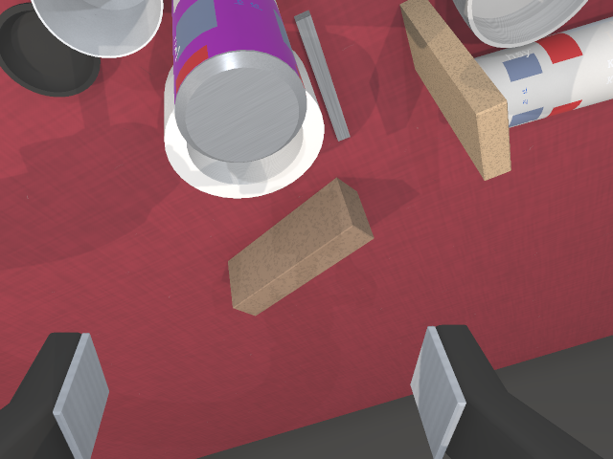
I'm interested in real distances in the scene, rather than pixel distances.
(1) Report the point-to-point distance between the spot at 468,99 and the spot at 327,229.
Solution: 181 mm
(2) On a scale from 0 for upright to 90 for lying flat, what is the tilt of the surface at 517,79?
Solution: 40 deg
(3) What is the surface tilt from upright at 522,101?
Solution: 72 deg
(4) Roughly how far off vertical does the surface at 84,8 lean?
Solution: 3 deg
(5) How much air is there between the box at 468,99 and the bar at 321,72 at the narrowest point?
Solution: 54 mm
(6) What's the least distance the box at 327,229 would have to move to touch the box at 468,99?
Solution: 110 mm
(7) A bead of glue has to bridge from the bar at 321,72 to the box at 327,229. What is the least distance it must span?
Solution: 46 mm
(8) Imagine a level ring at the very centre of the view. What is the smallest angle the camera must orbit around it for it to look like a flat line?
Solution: 38 deg
